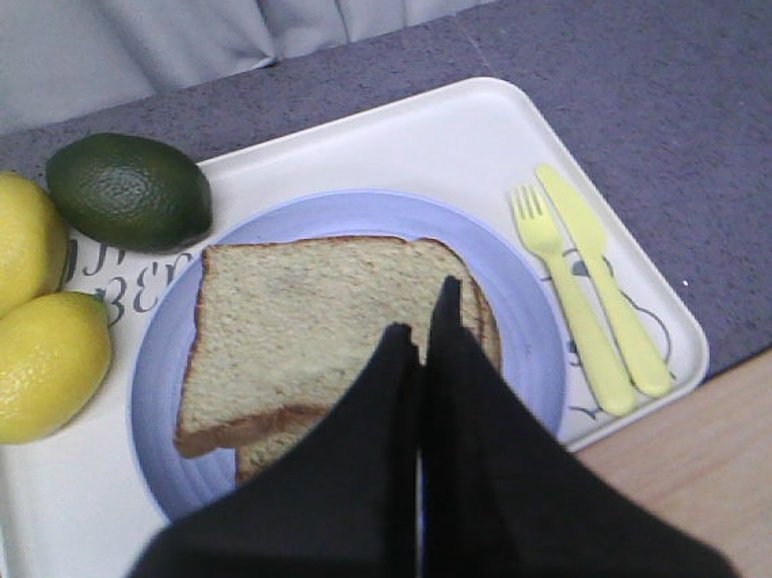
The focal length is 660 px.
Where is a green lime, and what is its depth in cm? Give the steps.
Pixel: (130, 191)
Edges: (128, 136), (128, 248)
Apparent size = 248 − 136 = 112 px
Actual size ≈ 6.3 cm
Distance from the camera = focal length × actual size ÷ apparent size = 660 × 6.3 ÷ 112 = 37.1 cm
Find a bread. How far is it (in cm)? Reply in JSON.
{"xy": [293, 314], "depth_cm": 32.5}
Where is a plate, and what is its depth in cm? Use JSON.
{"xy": [185, 483], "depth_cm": 31.6}
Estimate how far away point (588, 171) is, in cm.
47.6
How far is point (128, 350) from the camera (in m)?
0.374
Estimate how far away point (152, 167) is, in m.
0.368
